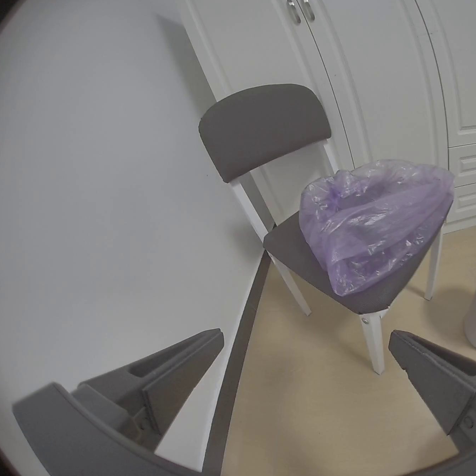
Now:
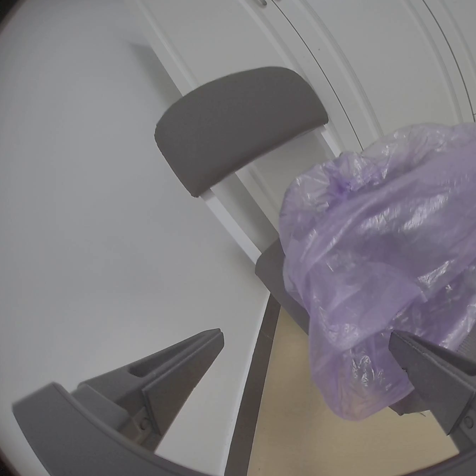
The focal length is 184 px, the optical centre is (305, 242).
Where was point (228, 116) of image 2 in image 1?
[258, 124]
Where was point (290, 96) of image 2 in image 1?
[305, 113]
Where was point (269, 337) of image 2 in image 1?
[254, 308]
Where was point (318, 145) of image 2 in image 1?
[319, 153]
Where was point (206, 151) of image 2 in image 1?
[239, 149]
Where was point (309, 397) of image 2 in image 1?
[287, 358]
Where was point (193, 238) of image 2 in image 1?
[199, 215]
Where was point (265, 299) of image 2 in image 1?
[252, 276]
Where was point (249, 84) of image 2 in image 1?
[276, 98]
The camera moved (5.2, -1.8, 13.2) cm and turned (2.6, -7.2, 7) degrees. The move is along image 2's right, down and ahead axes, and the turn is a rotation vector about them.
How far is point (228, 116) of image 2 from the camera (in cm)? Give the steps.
Same point in image 1: (258, 124)
Lens distortion: too large to triangulate
Depth by eye ~ 30.5 cm
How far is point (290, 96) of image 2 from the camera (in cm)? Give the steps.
Same point in image 1: (305, 113)
Lens distortion: too large to triangulate
Depth by eye ~ 36.4 cm
